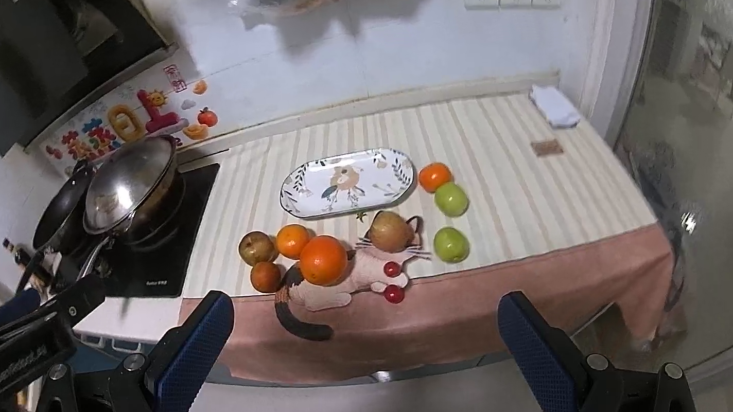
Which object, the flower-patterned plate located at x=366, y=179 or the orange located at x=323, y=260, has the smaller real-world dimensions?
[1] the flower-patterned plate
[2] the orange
[2]
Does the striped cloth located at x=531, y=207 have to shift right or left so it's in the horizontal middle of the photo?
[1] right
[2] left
[2]
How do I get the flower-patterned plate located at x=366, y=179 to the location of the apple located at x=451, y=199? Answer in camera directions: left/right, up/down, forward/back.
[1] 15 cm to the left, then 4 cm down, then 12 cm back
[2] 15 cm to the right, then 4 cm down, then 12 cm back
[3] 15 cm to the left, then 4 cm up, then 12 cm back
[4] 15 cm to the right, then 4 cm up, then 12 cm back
[2]
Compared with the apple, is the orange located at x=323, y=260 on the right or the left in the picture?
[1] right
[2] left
[2]
